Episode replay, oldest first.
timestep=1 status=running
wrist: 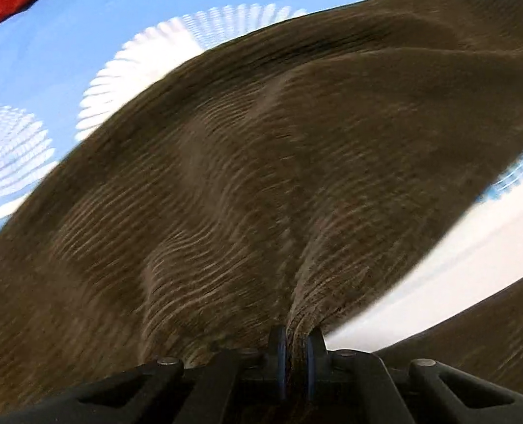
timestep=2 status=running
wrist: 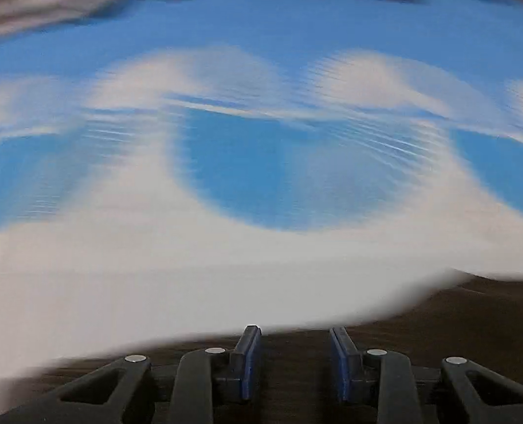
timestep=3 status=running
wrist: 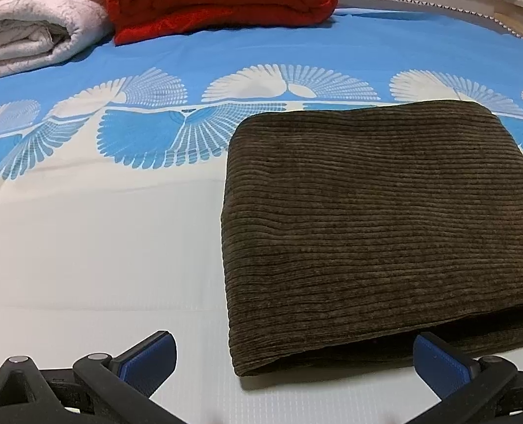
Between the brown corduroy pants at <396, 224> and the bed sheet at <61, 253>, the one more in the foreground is the brown corduroy pants.
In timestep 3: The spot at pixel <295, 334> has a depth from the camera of 20.3 centimetres.
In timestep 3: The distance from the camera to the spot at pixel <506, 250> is 24.7 centimetres.
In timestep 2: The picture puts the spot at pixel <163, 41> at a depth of 50.6 centimetres.
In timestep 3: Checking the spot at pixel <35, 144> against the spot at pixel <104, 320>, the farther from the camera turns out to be the spot at pixel <35, 144>.
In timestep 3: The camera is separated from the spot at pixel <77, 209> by 37.6 centimetres.
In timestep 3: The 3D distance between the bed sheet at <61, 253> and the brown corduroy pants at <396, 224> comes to 31.5 centimetres.
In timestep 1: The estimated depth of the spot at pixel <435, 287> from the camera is 18.4 centimetres.
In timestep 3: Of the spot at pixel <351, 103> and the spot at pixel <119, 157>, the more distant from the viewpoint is the spot at pixel <351, 103>.
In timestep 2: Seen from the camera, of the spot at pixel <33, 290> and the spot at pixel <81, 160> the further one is the spot at pixel <81, 160>.
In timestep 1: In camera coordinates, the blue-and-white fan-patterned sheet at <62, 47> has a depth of 35.0 centimetres.
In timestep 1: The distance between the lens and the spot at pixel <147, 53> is 31.7 centimetres.
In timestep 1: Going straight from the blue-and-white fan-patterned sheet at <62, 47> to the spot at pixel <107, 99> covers 14.8 centimetres.
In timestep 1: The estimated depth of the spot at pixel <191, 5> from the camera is 35.7 centimetres.
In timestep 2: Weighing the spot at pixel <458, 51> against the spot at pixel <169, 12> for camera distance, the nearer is the spot at pixel <458, 51>.
